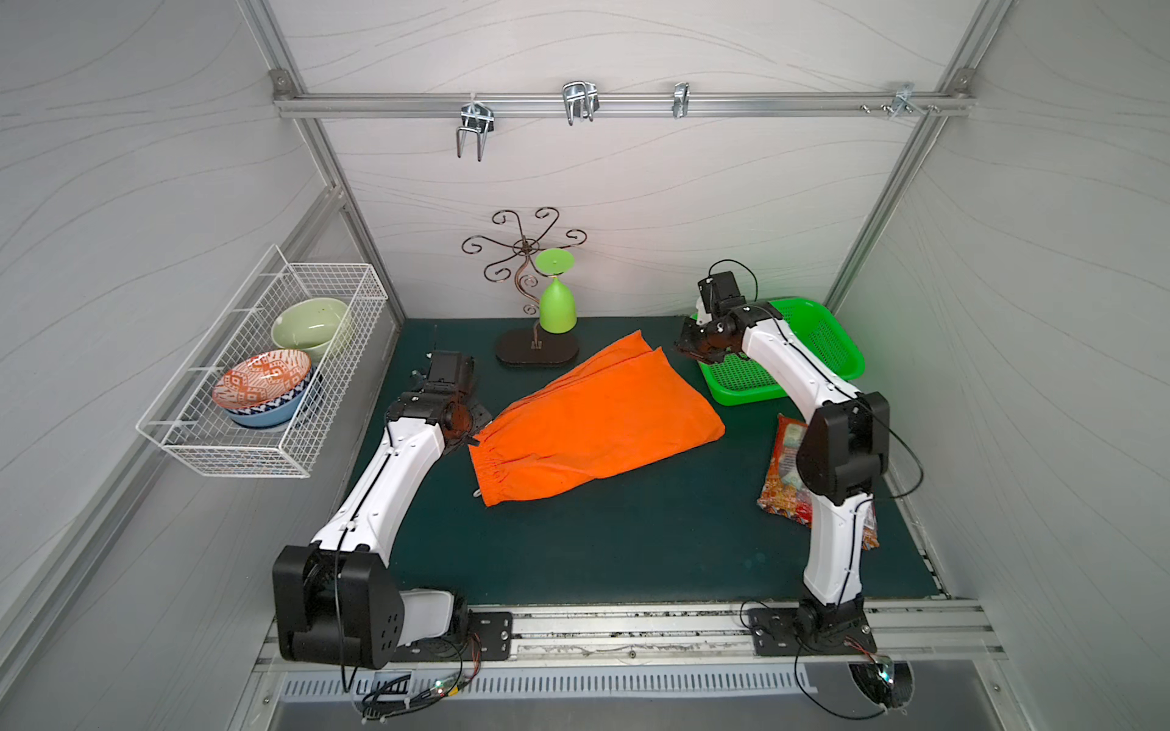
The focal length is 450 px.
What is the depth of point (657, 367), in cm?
111.3
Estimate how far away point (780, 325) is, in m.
0.67
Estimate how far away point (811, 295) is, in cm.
122.4
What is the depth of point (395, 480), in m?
0.49
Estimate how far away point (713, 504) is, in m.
0.89
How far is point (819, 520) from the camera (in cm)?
61.4
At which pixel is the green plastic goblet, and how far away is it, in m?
(558, 314), 0.940 m
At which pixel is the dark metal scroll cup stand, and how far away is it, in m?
(537, 346), 1.150 m
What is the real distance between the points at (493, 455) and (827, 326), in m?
0.86
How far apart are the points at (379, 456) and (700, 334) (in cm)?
56.7
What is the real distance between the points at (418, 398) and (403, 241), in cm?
60.2
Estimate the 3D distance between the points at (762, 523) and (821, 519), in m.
0.30
